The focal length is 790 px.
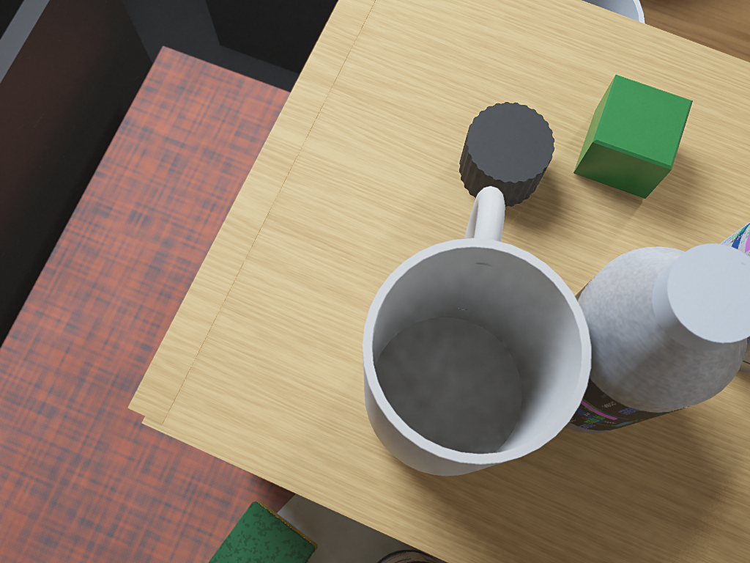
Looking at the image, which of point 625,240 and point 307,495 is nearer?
point 307,495

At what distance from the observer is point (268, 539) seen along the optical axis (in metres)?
0.652

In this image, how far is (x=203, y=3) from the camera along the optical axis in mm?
1863

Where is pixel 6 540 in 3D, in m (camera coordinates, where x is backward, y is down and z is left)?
(-0.689, 0.226, 0.322)

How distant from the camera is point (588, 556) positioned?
1.135ft

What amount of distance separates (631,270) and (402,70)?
194mm

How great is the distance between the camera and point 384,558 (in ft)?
2.187

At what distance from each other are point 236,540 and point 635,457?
39.8 cm

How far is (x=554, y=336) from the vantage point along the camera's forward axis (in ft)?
0.961

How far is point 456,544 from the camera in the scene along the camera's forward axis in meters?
0.347

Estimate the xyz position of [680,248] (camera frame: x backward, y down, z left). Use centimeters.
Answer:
(-38.5, -1.6, -14.9)

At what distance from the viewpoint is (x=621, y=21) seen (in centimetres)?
42.0

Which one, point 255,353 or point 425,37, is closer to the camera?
point 255,353

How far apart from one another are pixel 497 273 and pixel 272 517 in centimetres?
43.5

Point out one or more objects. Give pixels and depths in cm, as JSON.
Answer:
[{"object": "bottle", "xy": [662, 333], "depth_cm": 24.5}, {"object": "mug", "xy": [473, 352], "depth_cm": 36.6}]

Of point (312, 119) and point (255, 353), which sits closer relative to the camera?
point (255, 353)

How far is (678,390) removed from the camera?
10.16 inches

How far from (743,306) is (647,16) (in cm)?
38.1
